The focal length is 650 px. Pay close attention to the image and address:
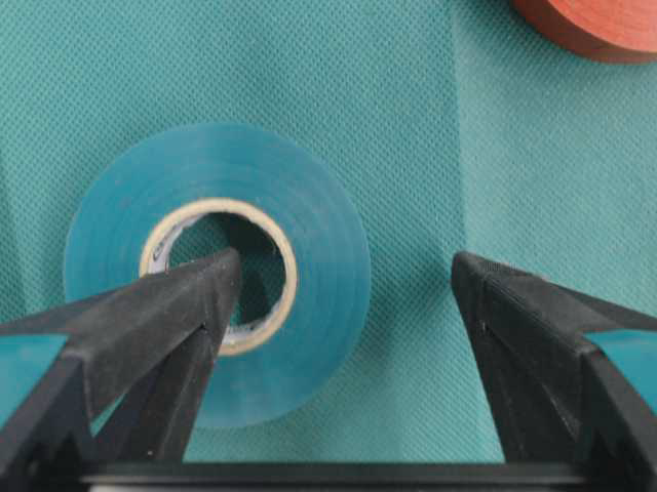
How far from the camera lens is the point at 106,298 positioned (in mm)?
122

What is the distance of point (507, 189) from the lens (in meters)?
0.169

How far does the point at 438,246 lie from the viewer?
0.170 meters

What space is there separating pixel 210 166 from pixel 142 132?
2.8 centimetres

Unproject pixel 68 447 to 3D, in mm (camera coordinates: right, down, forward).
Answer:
(-33, 28, 87)

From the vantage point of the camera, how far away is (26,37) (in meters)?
0.163

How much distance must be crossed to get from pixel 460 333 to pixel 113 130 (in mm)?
104

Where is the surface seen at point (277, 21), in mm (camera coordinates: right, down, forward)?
(-10, -56, 164)

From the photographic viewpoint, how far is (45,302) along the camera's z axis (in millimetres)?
169

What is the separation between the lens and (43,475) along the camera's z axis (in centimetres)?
8.3

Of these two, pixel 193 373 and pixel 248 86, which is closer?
pixel 193 373

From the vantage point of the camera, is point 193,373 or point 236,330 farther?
point 236,330

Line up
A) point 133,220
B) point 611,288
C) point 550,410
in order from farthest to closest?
point 611,288 > point 133,220 > point 550,410

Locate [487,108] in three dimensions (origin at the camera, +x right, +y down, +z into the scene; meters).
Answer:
(0.043, -0.034, 0.167)

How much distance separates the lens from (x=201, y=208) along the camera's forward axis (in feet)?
0.495

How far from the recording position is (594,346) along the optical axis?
0.318ft

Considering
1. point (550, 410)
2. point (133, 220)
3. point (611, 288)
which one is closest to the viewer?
point (550, 410)

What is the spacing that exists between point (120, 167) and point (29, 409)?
0.255 feet

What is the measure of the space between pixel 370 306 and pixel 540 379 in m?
0.063

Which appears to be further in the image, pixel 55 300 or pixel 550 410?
pixel 55 300

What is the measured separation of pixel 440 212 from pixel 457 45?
4.3cm

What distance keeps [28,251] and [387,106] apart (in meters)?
0.100

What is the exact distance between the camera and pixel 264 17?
0.538 ft
